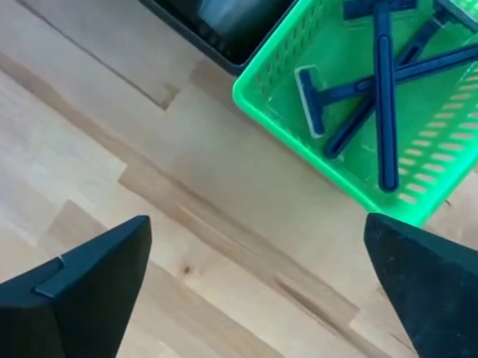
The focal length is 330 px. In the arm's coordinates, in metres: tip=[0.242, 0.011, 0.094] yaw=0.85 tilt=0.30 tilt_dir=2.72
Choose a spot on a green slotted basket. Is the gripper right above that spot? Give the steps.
Green slotted basket: pixel (461, 104)
Going straight down, the gripper lands at: (266, 194)
Error right in the image ~ 0.113 m
Error up in the image ~ 0.056 m
Image right, in the arm's axes = (cos(yaw), sin(yaw)) = (cos(0.85), sin(0.85)) = (0.660, 0.751)
Image up, in the arm's axes = (-sin(yaw), cos(yaw)) = (-0.751, 0.660)
Move = error right * image right + error up * image up = 0.113 * (0.660, 0.751) + 0.056 * (-0.751, 0.660) = (0.033, 0.122) m
Goal = tip + move = (0.242, 0.011) + (0.033, 0.122) = (0.275, 0.133) m
Distance to move = sqrt(0.033**2 + 0.122**2) = 0.126 m
Lined up (within 0.02 m)? 0.126 >= 0.02, so no
